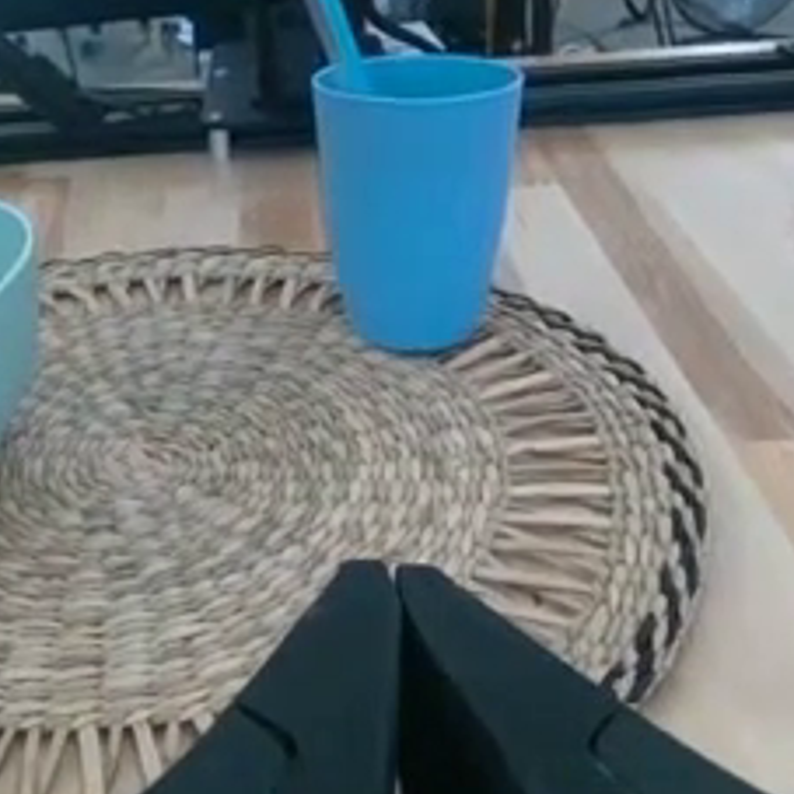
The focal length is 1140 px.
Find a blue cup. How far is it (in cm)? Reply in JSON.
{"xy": [414, 197], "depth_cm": 41.7}
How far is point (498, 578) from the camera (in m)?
0.335
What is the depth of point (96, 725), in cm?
29.2
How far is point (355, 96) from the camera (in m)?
0.439
